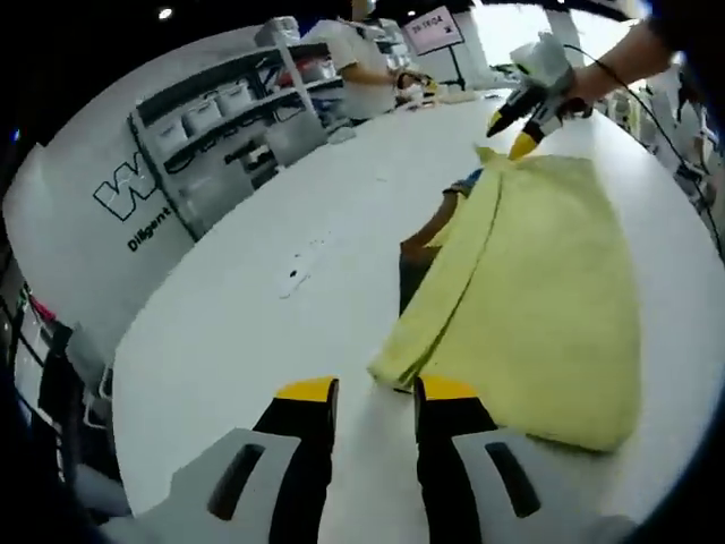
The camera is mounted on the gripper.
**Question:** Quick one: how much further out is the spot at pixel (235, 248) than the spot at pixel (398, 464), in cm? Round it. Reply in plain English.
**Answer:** Behind the spot at pixel (398, 464), at a greater camera distance, sits the spot at pixel (235, 248), by 31cm.

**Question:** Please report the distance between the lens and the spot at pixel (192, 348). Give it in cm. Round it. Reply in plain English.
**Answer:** Seen from the camera, the spot at pixel (192, 348) lies at a depth of 24cm.

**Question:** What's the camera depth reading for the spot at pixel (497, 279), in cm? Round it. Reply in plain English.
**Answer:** The camera is separated from the spot at pixel (497, 279) by 16cm.

